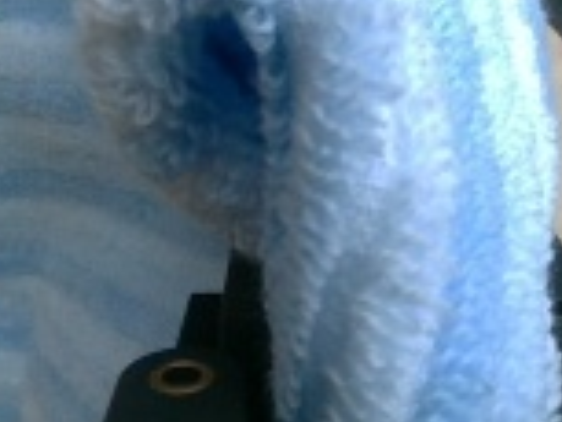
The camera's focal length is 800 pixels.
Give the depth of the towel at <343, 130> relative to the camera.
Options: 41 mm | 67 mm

67 mm

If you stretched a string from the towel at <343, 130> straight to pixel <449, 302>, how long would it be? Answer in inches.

0.7 in

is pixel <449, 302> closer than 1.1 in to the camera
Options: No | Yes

No

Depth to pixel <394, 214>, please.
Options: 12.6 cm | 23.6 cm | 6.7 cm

6.7 cm

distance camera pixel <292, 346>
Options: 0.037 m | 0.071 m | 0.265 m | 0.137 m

0.071 m

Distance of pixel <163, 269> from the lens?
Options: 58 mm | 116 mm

116 mm

